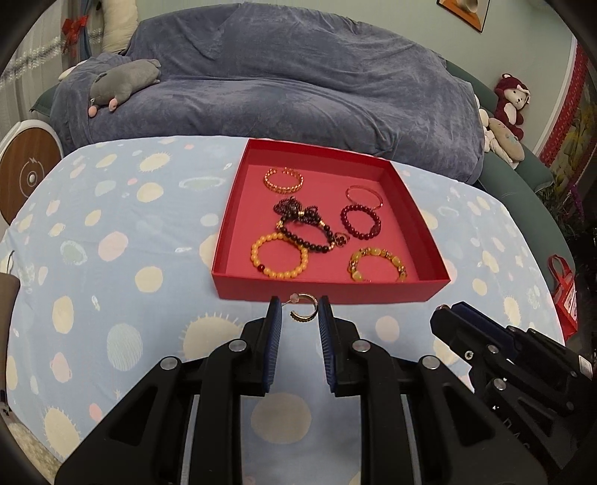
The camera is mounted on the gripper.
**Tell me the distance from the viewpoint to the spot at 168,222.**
Roughly 25.9 cm.

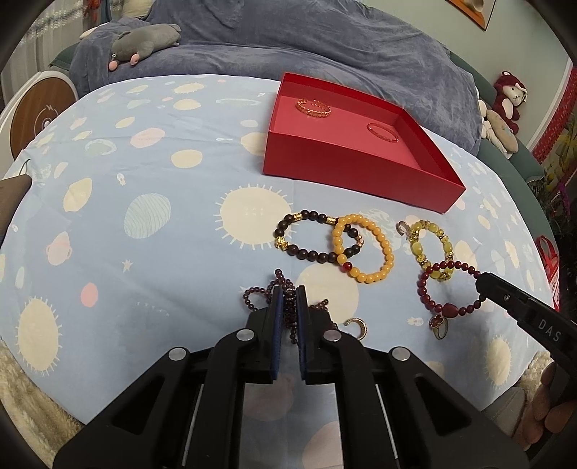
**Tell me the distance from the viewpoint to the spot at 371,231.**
Roughly 20.0 cm.

